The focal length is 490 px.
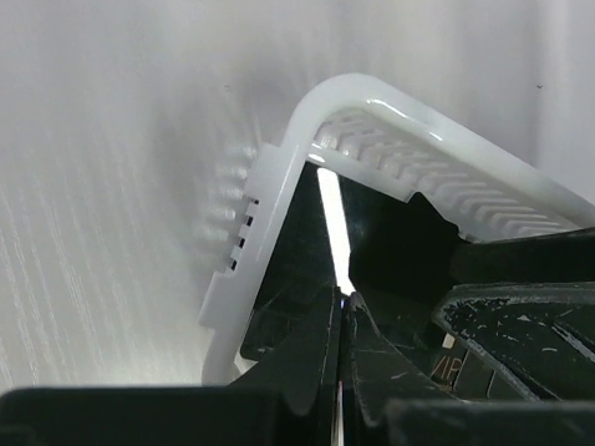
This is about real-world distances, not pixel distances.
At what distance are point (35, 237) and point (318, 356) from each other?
0.305ft

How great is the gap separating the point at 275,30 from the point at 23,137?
0.265 ft

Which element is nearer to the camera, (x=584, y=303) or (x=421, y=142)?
(x=584, y=303)

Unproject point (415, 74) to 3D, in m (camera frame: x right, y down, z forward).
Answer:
(0.045, -0.057, 0.184)

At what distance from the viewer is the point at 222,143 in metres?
0.158

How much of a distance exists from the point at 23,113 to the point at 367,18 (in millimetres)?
113

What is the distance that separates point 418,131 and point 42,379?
0.439 ft

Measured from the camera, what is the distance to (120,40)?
14.2 centimetres

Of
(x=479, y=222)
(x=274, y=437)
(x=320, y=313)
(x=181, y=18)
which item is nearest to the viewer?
(x=274, y=437)

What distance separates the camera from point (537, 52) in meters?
0.209

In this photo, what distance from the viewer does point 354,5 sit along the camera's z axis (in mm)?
170

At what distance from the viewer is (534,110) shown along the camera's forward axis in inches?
8.41

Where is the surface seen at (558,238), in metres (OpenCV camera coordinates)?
(0.096, 0.006, 0.172)

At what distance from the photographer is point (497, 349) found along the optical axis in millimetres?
146

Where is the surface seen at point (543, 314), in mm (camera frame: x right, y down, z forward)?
(73, 27, 137)

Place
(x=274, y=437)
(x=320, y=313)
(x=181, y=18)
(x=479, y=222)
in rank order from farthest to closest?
(x=479, y=222) > (x=181, y=18) > (x=320, y=313) > (x=274, y=437)

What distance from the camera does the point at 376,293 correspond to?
0.607ft

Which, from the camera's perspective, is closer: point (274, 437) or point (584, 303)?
point (274, 437)

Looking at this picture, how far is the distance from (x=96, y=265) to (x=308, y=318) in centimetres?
6.9

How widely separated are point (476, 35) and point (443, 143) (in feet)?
0.236

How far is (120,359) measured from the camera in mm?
154

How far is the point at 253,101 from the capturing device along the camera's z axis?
16.0 centimetres

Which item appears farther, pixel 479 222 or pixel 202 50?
pixel 479 222
